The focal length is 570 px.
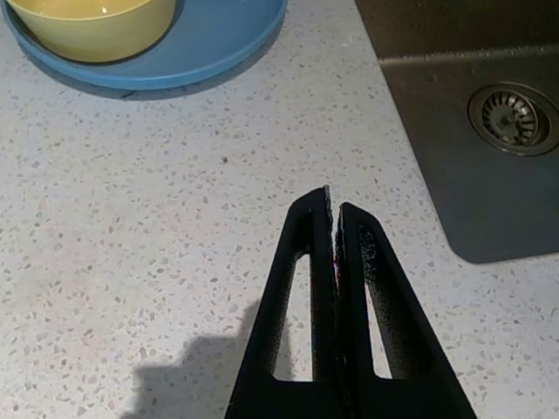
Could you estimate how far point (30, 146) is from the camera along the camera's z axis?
34.8 cm

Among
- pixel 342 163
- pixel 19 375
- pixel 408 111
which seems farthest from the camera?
pixel 408 111

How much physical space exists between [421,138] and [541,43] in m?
0.23

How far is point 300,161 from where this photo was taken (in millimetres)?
356

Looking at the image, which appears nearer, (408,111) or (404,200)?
(404,200)

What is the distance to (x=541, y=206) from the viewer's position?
615 mm

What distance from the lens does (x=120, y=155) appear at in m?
0.35

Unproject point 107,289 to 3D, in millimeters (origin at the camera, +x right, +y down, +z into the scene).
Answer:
(-92, 43, 299)

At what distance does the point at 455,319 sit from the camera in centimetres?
30.1

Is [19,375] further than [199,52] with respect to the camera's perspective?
No

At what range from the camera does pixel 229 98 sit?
0.38 metres

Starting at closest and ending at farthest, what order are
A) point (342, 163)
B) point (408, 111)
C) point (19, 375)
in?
point (19, 375)
point (342, 163)
point (408, 111)

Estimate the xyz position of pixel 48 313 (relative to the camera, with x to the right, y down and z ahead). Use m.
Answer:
(-0.121, 0.054, 0.291)

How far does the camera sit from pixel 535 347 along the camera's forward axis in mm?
295

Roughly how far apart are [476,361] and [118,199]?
21.8 centimetres

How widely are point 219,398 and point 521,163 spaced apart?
1.655 feet

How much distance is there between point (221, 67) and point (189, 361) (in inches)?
7.48

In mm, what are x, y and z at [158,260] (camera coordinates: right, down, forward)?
(-67, 28, 311)

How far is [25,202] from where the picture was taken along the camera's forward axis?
326mm

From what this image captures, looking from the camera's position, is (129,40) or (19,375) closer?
(19,375)

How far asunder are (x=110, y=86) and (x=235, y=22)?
0.348ft

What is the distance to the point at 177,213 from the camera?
0.33 m

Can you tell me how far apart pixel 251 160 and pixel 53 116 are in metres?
0.13
